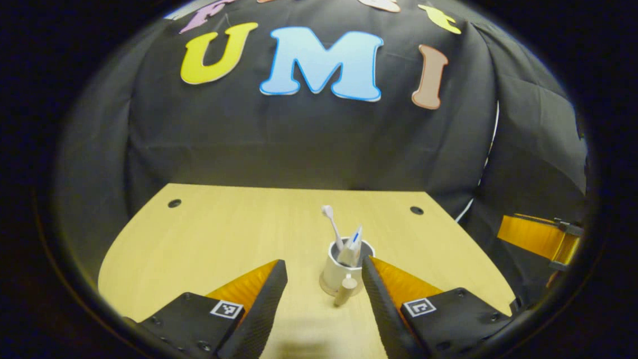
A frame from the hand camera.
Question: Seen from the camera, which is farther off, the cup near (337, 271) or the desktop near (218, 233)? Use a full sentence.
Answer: Of the cup near (337, 271) and the desktop near (218, 233), the more remote from the camera is the desktop.

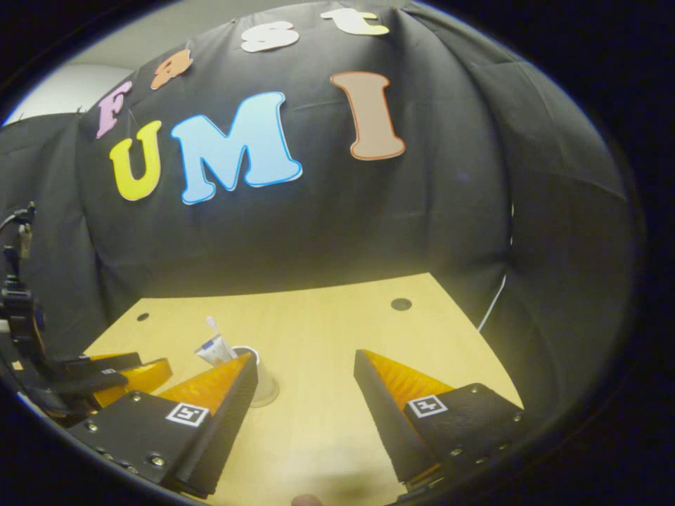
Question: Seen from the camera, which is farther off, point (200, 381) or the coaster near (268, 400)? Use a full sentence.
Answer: Of point (200, 381) and the coaster near (268, 400), the more remote from the camera is the coaster near (268, 400).

